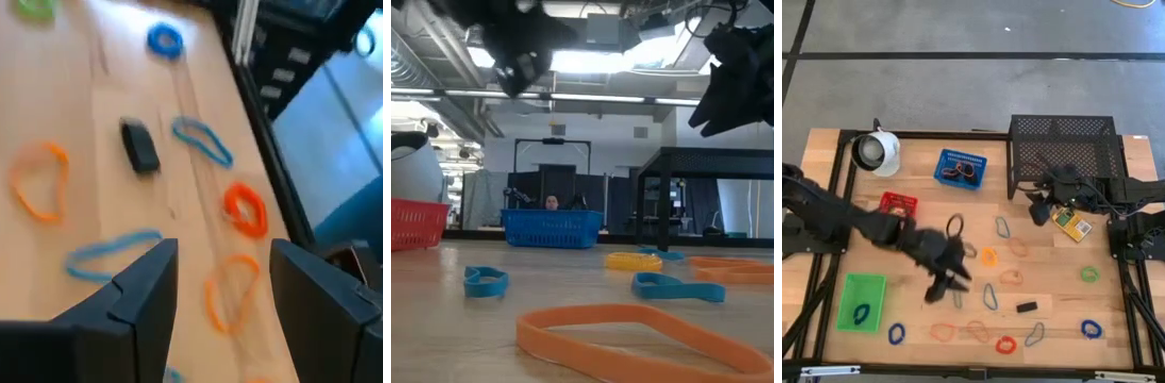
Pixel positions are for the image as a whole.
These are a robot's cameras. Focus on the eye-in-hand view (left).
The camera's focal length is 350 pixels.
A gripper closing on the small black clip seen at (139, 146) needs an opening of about 0.026 m.
